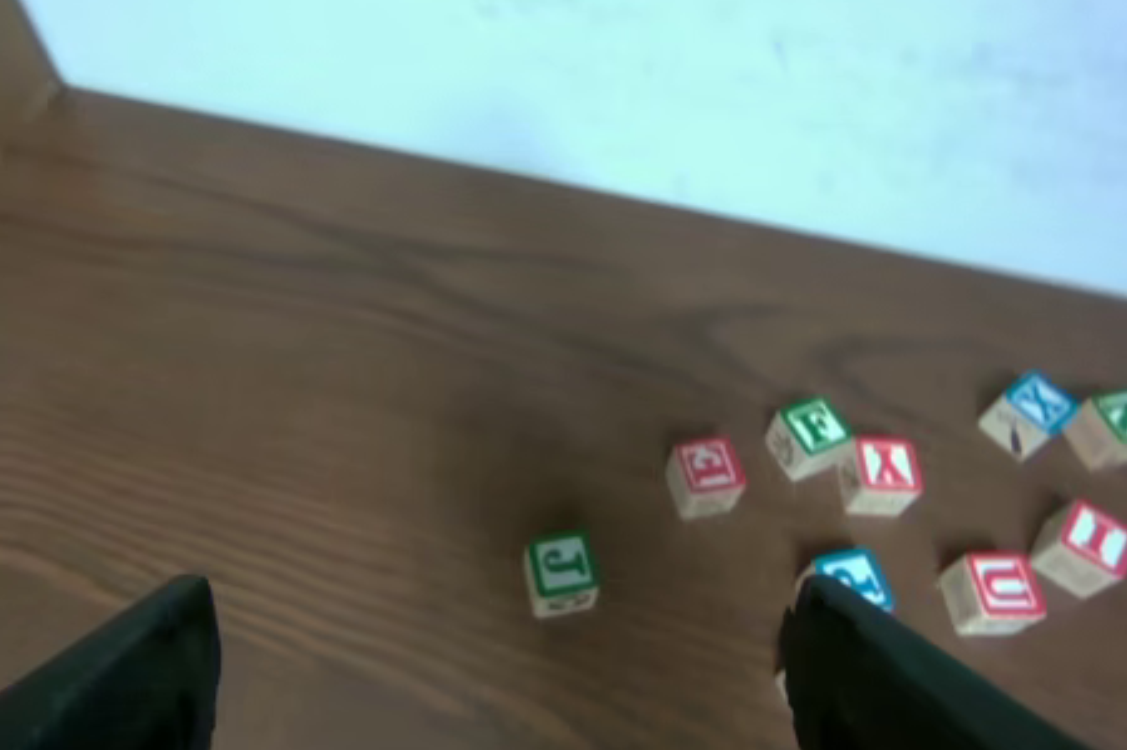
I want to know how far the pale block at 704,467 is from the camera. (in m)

0.421 m from the camera.

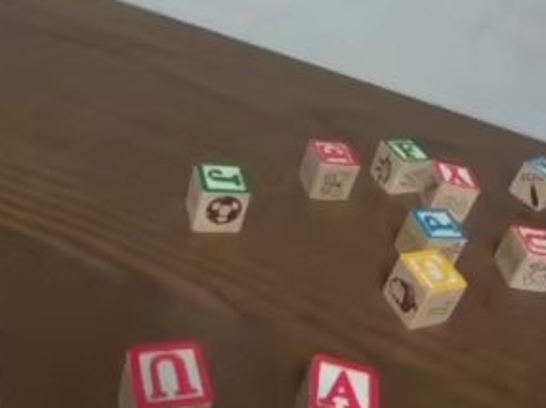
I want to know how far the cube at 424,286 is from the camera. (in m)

0.334 m from the camera.

